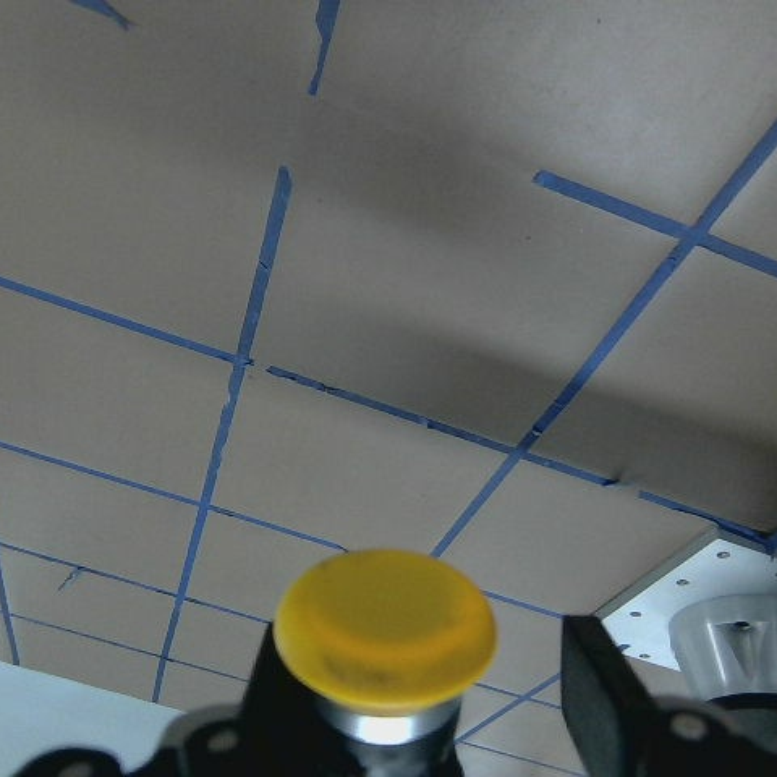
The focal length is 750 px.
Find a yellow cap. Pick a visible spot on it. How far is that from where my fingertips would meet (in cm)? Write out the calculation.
Where the fingertips would meet: at (435, 665), depth ≈ 16.0 cm
Yellow cap: at (384, 632), depth ≈ 13.4 cm
Forward = object depth − fingertip depth = 13.4 − 16.0 = -2.6 cm
Right of the fingertips ≈ -1.1 cm
Down from the fingertips ≈ -1.6 cm
Total distance = √(forward² + right² + down²) = √((-2.6)² + (-1.1)² + (-1.6)²) = 3.2 cm
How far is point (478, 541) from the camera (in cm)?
74.0
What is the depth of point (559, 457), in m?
0.619
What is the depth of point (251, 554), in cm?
83.6
